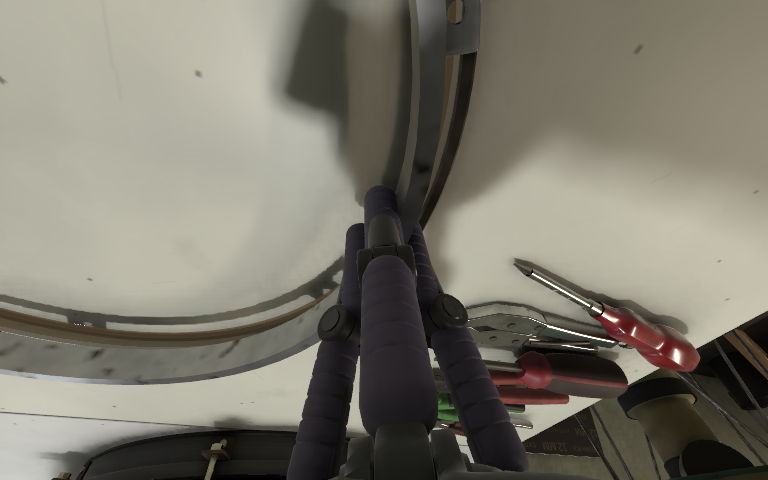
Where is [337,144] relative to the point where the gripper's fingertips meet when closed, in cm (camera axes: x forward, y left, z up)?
(0.8, 2.1, 4.2)

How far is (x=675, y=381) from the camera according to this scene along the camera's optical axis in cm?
59.5

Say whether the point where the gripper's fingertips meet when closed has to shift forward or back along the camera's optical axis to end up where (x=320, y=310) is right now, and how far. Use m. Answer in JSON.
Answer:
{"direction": "forward", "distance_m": 0.039}

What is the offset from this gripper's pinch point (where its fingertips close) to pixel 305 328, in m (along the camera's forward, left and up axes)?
(0.040, 0.044, -0.051)

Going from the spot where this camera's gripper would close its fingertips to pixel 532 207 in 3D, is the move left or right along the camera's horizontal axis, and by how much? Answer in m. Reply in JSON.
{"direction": "right", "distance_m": 0.081}

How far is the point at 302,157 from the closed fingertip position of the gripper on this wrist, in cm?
5.4

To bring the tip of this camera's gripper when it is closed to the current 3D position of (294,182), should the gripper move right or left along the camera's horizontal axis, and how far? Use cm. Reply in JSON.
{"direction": "left", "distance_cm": 4.4}

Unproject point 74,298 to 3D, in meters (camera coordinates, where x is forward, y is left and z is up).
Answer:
(0.198, 0.199, -0.038)

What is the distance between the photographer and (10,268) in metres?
0.179

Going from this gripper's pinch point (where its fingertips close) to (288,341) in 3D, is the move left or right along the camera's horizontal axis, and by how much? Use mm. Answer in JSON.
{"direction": "left", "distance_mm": 54}

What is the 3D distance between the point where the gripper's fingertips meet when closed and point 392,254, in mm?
47

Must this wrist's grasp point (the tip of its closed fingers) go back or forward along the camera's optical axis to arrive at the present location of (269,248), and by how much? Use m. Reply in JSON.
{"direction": "forward", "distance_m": 0.046}

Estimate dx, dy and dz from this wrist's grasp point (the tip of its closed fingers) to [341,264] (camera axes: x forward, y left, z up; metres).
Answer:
(0.057, 0.026, -0.017)

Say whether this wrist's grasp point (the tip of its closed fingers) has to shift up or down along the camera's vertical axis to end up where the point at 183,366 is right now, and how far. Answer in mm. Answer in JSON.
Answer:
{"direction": "down", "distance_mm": 81}

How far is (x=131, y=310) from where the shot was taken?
20.8 centimetres

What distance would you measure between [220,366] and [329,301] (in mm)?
84

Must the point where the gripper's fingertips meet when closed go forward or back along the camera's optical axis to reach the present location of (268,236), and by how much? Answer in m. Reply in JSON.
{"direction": "forward", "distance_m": 0.040}

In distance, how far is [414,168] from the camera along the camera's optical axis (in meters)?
0.103

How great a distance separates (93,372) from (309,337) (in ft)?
0.465

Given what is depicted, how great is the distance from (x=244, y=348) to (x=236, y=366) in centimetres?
1.1
